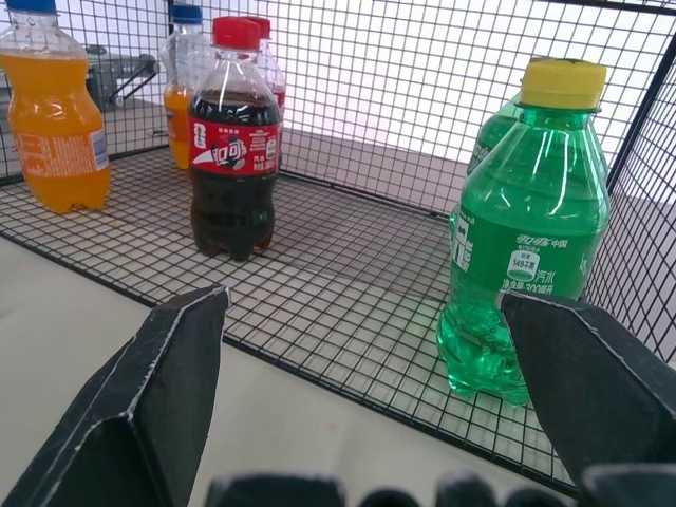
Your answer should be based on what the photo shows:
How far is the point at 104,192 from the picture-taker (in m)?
0.350

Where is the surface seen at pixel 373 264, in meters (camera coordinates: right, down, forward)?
(0.032, 0.009, 0.323)

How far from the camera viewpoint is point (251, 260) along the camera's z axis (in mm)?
310

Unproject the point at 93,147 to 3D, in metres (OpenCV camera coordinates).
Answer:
(-0.189, -0.084, 0.327)

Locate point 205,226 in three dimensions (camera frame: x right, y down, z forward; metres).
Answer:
(-0.090, -0.019, 0.296)

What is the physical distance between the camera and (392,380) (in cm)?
21.9

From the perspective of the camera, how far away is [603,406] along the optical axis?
0.068m

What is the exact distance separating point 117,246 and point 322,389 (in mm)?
194

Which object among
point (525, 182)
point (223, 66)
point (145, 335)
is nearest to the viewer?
point (145, 335)

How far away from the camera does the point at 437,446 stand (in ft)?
0.610

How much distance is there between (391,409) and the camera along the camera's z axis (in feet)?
0.655

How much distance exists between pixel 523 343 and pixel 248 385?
145 mm

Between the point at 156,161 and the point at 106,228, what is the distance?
161 millimetres

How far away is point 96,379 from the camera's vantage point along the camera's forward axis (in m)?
0.063

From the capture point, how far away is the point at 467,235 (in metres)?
0.190

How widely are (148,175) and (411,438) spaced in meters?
0.366

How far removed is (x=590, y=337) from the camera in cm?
7.1

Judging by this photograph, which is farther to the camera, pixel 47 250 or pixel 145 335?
pixel 47 250

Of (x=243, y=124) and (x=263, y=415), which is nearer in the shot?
(x=263, y=415)

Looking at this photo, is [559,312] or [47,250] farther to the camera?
[47,250]

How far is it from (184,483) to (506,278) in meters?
0.151

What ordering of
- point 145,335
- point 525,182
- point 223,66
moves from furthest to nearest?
point 223,66
point 525,182
point 145,335

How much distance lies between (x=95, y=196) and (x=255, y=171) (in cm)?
16.2
